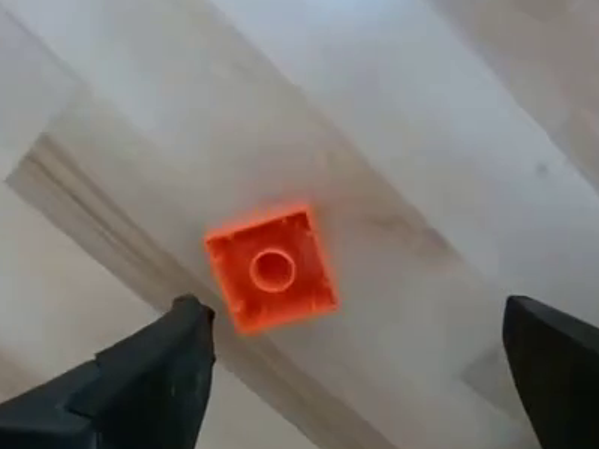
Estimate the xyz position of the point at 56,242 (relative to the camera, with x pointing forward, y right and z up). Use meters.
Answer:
(0.167, -0.082, -0.006)

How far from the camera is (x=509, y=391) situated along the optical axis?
169 millimetres

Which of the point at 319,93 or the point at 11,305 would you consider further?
the point at 11,305

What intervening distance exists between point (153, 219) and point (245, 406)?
0.075m

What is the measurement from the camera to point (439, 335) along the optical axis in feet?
0.543

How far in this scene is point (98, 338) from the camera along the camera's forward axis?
176 millimetres

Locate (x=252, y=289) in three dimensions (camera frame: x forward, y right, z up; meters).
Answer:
(0.163, -0.015, -0.022)

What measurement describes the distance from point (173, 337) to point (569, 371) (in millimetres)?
67

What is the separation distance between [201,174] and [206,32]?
42 mm

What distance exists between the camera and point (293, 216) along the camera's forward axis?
0.157 metres

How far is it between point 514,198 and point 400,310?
0.168 feet

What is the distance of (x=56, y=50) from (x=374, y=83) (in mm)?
96

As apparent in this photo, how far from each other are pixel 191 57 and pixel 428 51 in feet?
0.230

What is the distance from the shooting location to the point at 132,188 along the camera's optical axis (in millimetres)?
160

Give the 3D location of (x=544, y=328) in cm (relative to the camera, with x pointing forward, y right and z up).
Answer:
(8.7, 4.4, -1.9)

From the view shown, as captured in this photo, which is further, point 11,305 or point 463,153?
point 11,305

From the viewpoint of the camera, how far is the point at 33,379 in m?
0.182

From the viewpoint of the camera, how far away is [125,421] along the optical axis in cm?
6.6

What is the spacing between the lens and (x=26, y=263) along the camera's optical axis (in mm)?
170

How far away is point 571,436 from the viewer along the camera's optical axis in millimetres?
80
